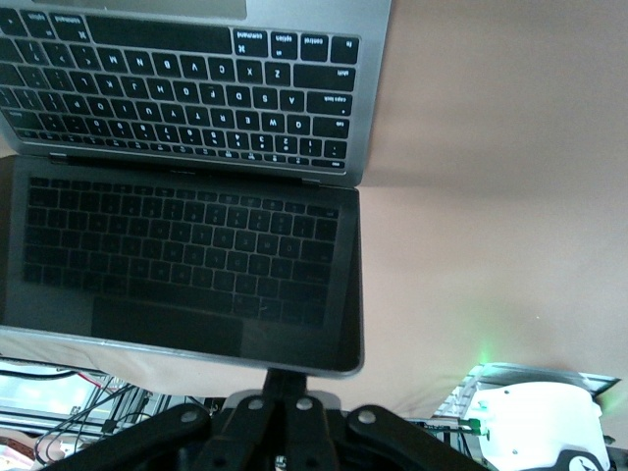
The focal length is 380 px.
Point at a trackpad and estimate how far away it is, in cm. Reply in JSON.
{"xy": [162, 326], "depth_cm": 19.9}
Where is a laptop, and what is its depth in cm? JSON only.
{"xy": [188, 136], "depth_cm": 29.4}
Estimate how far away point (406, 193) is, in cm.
32.3
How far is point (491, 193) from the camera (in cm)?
31.5
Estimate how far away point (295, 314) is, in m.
0.209
